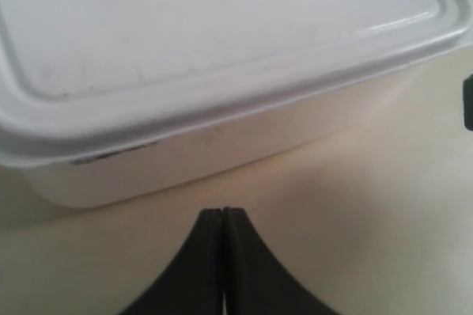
Prompt: What depth would a depth sensor at the camera report for the white container at pixel (127, 79)?
[A] 7.4 centimeters
[B] 25.7 centimeters
[C] 11.2 centimeters
[D] 17.0 centimeters
Response: [C] 11.2 centimeters

Prompt: How big is the sideways gap from the hand to the white container at pixel (127, 79), and which way?
[A] right 2.8 centimeters
[B] left 2.8 centimeters
Response: [B] left 2.8 centimeters

